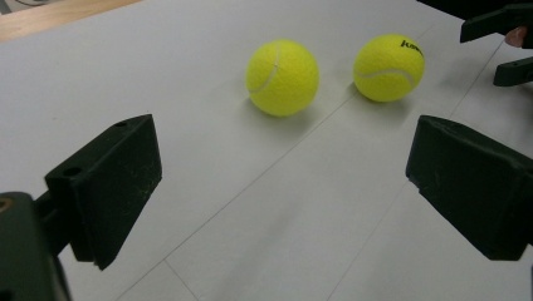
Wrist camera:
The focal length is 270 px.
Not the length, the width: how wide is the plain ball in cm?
6.2 centimetres

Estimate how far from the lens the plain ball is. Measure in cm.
21.6 centimetres

